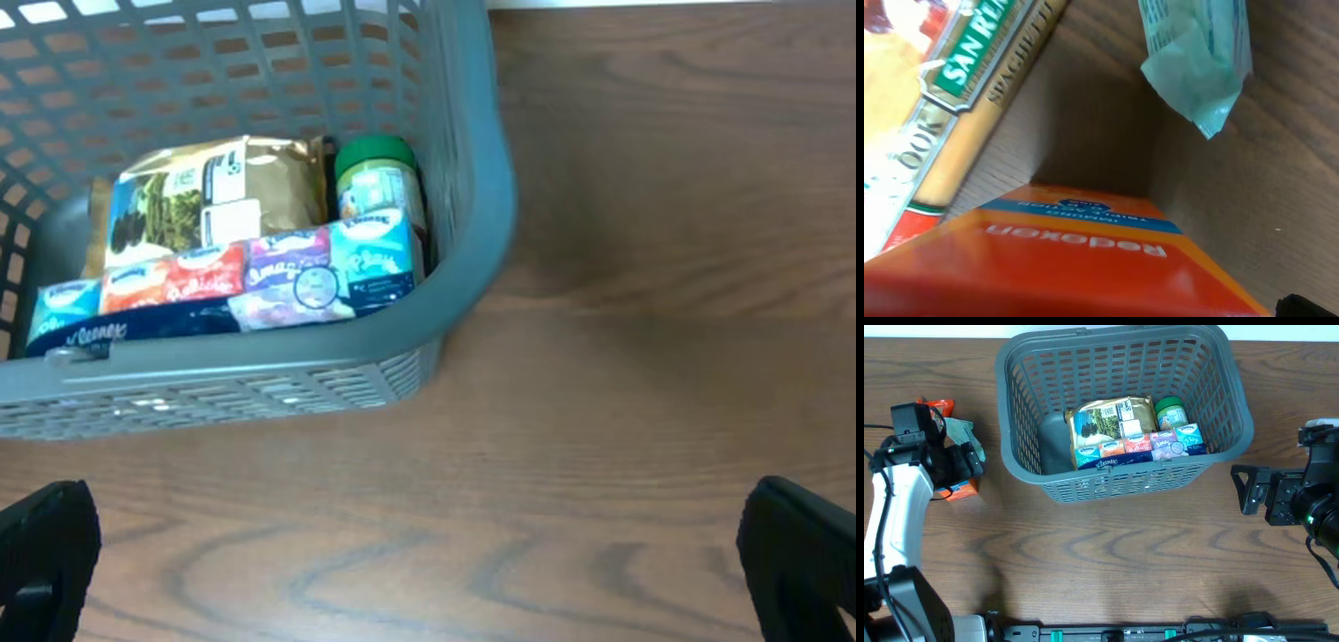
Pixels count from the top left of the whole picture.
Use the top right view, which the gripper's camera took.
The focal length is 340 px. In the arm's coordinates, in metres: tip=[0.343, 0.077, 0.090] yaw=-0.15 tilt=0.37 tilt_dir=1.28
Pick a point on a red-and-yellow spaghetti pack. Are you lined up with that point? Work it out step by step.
Red-and-yellow spaghetti pack: pixel (907, 106)
Spot straight below the gripper: (1098, 233)
Error right in the picture ≈ -0.089 m
Error up in the picture ≈ 0.066 m
Picture right, in the arm's axes = (cos(yaw), sin(yaw)) = (cos(-0.15), sin(-0.15)) = (0.989, -0.149)
Picture up, in the arm's axes = (-sin(yaw), cos(yaw)) = (0.149, 0.989)
Move = error right × picture right + error up × picture up = -0.089 × (0.989, -0.149) + 0.066 × (0.149, 0.989) = (-0.078, 0.079) m
Target = tip + move = (0.343, 0.077) + (-0.078, 0.079) = (0.265, 0.156) m
Distance to move = √((-0.078)² + 0.079²) = 0.111 m
Lined up (within 0.02 m)? 0.111 ≥ 0.02, so no
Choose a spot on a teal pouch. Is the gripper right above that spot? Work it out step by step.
Teal pouch: pixel (1199, 53)
Spot straight below the gripper: (1098, 233)
Error right in the picture ≈ 0.036 m
Error up in the picture ≈ 0.082 m
Picture right, in the arm's axes = (cos(yaw), sin(yaw)) = (cos(-0.15), sin(-0.15)) = (0.989, -0.149)
Picture up, in the arm's axes = (-sin(yaw), cos(yaw)) = (0.149, 0.989)
Move = error right × picture right + error up × picture up = 0.036 × (0.989, -0.149) + 0.082 × (0.149, 0.989) = (0.048, 0.076) m
Target = tip + move = (0.343, 0.077) + (0.048, 0.076) = (0.391, 0.153) m
Distance to move = √(0.048² + 0.076²) = 0.090 m
Lined up (within 0.02 m)? 0.090 ≥ 0.02, so no
